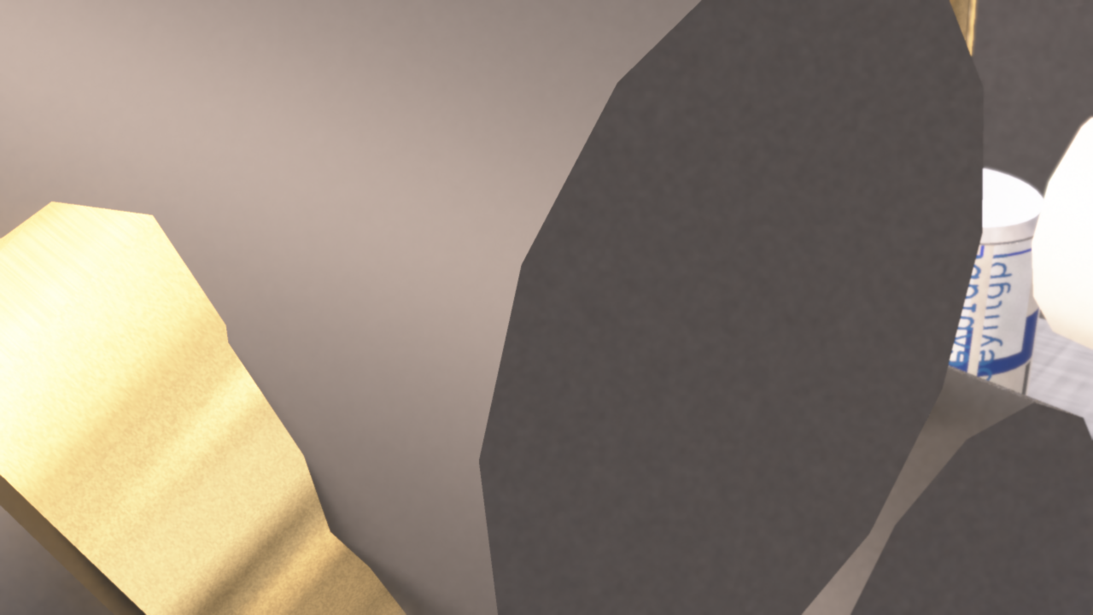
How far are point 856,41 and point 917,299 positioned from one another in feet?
0.16

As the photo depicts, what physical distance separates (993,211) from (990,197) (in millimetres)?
12

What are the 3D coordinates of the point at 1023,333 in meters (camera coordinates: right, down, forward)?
(0.163, 0.009, 0.911)

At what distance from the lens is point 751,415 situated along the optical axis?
1.173ft

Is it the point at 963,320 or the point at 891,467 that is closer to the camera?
the point at 891,467

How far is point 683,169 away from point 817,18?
0.03 metres

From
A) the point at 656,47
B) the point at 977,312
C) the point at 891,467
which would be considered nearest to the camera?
the point at 656,47

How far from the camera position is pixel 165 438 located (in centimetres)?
33.7

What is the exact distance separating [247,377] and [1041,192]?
2693 mm

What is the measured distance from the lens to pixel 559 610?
337 mm

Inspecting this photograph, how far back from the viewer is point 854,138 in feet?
1.17

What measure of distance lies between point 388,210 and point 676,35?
1.59 inches

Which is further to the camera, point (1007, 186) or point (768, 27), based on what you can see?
point (1007, 186)

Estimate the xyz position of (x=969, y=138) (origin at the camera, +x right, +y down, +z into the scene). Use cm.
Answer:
(6.0, -2.4, 37.9)

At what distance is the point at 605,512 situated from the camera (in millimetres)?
338

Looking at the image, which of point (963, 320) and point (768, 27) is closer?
point (768, 27)

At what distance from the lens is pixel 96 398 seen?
339 mm

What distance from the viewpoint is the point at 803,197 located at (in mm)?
350

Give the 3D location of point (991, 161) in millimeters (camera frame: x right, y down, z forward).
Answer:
(509, -167, 3046)

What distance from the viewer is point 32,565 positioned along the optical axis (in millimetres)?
342

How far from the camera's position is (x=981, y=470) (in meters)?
0.52

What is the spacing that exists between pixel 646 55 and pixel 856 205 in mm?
58

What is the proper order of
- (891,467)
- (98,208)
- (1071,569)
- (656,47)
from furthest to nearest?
(1071,569) > (891,467) > (98,208) > (656,47)
